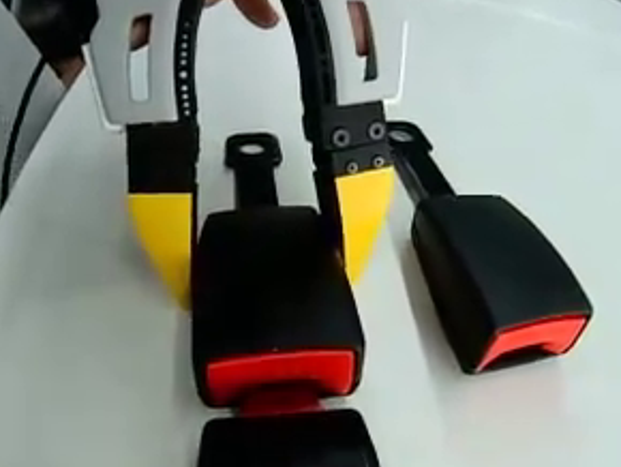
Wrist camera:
I'd like the distance from the camera to the point at (373, 369). (Unit: inches) A rough figure will do.
Approximately 6 in.
The point at (510, 11) nearer to the lens than the point at (18, 97)? Reply YES or NO.
NO.
Say which is nearer to the lens: the point at (611, 101) or the point at (52, 373).
The point at (52, 373).
Taking the point at (365, 65) as the reference, how far behind it is the point at (116, 240) in depth? (Unit: inches) A rough figure will do.
Approximately 2 in.
